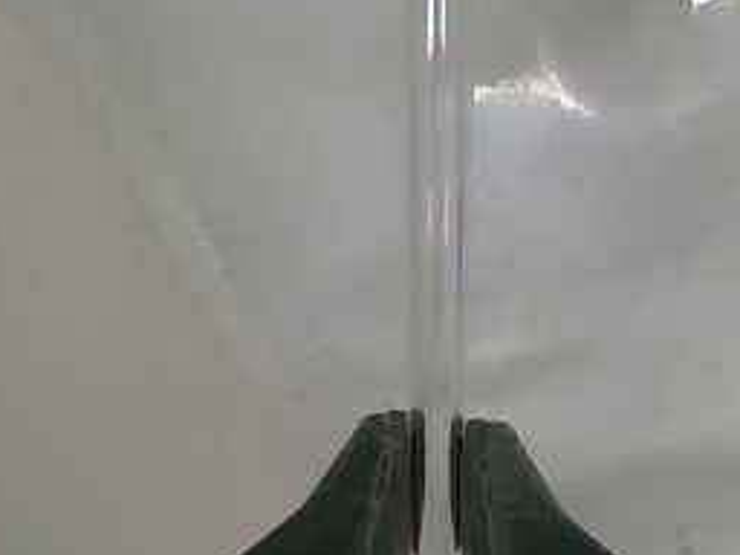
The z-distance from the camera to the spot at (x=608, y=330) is 22.1 centimeters.
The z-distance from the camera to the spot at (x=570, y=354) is 22.5 centimeters.
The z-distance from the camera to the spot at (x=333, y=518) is 10.4 centimeters.
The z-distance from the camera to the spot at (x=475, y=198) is 20.7 centimeters.
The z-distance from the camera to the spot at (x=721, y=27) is 18.6 centimeters.
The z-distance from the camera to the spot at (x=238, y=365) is 23.4 centimeters.
